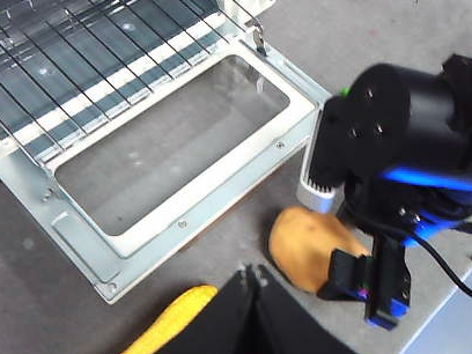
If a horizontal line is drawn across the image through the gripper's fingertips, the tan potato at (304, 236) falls above it.
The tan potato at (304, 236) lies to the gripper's right.
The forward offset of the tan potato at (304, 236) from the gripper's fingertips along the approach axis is 30.0 cm.
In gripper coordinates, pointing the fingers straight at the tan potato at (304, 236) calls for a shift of 4.4 cm to the right and 13.6 cm down.
